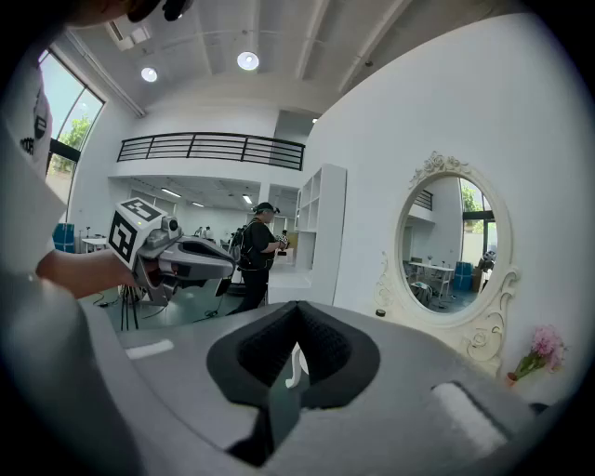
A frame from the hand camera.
Question: Judging from the image, how far is the surface at (339,225) from the surface at (310,219) (feet)? A rough figure will do.
Answer: 1 foot

Question: For this image, determine the depth of the surface at (284,255). In feet, please. A rough figure will do.
Answer: 8 feet

Question: how far between the surface at (286,164) and the surface at (284,125)
In feet, please. A rough figure will do.
Answer: 5 feet

Question: How far off is the surface at (408,270) from the surface at (215,117) (feet)? A rough figure will do.
Answer: 17 feet

